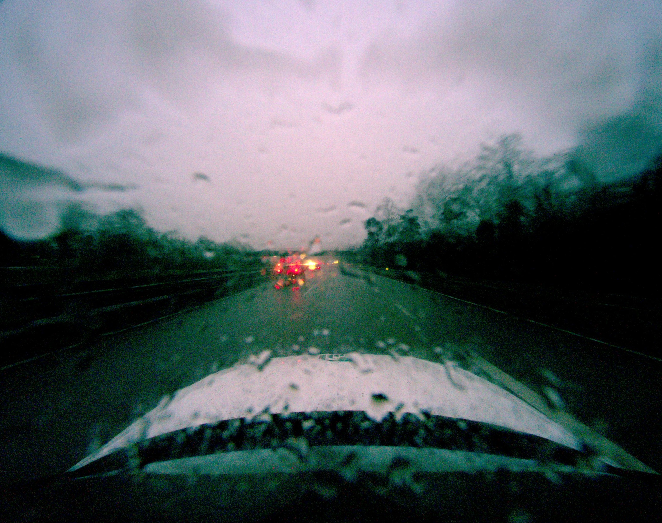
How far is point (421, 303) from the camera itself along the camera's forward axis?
9479 mm

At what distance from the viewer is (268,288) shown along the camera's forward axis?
15.1 metres

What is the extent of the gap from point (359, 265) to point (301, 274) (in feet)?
141

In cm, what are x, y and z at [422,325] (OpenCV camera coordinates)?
(211, 158, 607)

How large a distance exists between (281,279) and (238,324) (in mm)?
9152

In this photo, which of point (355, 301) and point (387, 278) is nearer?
point (355, 301)

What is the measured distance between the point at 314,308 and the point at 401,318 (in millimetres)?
3012

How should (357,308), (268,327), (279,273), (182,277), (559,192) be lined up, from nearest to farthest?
(268,327)
(357,308)
(182,277)
(279,273)
(559,192)

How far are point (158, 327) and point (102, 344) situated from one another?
1.40 meters

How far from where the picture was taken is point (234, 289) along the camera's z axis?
1404 centimetres

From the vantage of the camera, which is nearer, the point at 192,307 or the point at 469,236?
the point at 192,307

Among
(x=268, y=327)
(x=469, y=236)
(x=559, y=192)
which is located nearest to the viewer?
(x=268, y=327)

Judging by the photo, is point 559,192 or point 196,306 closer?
point 196,306

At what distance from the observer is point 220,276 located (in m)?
14.0

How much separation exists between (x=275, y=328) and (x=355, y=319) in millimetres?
2136

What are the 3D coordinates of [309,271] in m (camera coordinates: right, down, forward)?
(-4.72, 1.94, 44.11)

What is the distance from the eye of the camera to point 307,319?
6.69 m

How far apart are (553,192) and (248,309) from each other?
125ft

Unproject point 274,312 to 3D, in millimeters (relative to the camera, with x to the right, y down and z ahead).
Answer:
(-1890, 1604, 7685)

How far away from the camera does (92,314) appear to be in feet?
24.0

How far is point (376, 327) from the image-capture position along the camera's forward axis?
589cm

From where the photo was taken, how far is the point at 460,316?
7.28m

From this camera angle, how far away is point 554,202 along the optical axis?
29936 millimetres
